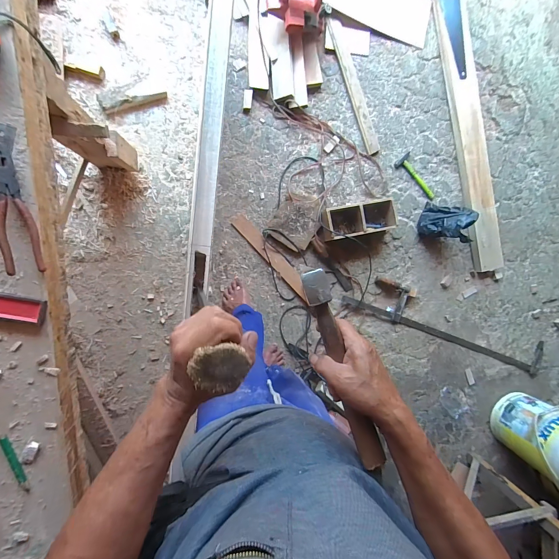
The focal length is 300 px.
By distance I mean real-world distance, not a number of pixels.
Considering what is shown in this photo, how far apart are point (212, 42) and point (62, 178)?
893 mm

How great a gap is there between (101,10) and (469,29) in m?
1.486

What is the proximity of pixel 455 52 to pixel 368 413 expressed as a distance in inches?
63.55

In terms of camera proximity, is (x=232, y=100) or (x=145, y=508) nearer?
(x=145, y=508)

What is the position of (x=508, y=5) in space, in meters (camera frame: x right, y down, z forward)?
(1.021, -1.222, 1.334)

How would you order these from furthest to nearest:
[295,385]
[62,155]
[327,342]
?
[62,155], [295,385], [327,342]

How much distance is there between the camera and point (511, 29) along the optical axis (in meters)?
1.343

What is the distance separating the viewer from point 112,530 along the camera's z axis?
0.950 feet

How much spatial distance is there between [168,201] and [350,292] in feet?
2.766

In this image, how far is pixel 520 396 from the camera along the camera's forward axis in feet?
4.740

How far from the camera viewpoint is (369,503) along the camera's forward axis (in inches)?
10.90

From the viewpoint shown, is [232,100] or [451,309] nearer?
[232,100]

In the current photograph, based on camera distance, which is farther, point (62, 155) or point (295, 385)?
point (62, 155)

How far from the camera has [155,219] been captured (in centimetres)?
115.6

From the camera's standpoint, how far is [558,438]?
119.0cm

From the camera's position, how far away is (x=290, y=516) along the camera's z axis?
0.263 meters

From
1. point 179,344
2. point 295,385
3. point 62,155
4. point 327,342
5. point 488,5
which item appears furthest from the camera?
point 488,5

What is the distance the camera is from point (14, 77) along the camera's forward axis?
0.464 meters

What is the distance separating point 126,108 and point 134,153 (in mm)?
203

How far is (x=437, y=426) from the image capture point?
1.421 m

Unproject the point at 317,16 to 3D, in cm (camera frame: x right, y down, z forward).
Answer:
(13.9, -96.8, 110.1)

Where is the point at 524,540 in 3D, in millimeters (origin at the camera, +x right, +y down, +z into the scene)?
(1175, 1255, 1436)

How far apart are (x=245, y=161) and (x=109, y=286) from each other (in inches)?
28.29
